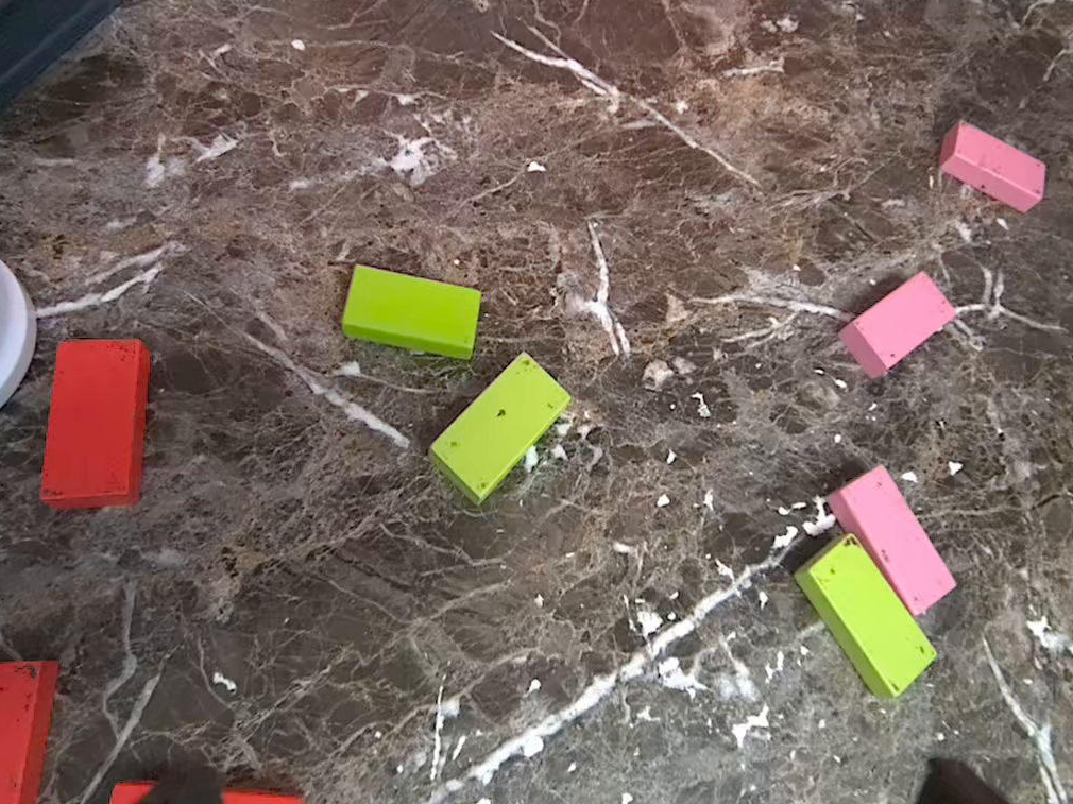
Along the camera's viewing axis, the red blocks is 11 inches out.
